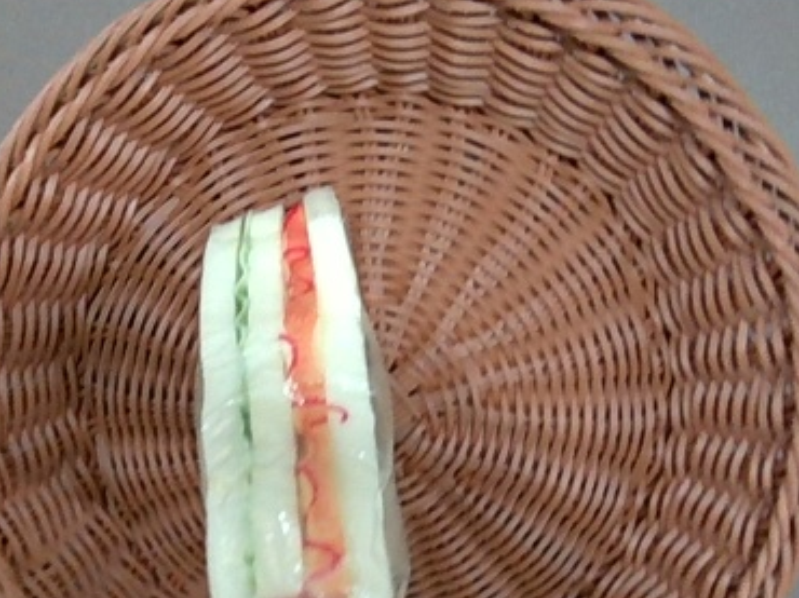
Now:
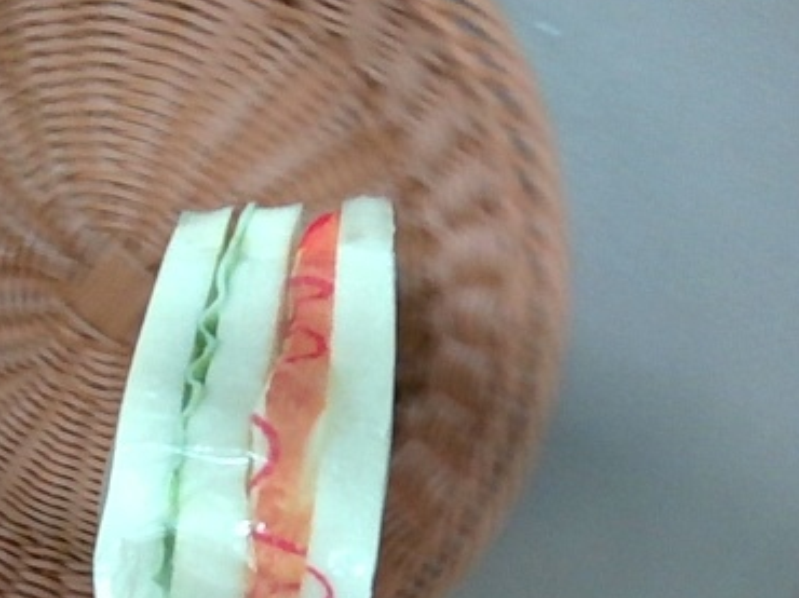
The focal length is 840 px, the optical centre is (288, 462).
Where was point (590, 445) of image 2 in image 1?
hidden
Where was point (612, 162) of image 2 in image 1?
out of view
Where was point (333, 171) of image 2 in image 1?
[591, 316]
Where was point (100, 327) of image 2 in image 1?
hidden
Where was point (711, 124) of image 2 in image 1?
out of view
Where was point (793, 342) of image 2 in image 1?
out of view
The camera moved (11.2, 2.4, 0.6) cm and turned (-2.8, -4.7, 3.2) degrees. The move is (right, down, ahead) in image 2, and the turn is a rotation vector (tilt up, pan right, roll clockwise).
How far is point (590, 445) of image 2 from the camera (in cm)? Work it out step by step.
In image 1: hidden, so can't triangulate
Depth ~ 30.4 cm
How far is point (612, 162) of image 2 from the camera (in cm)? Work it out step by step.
In image 1: out of view, so can't triangulate
Depth ~ 27.3 cm
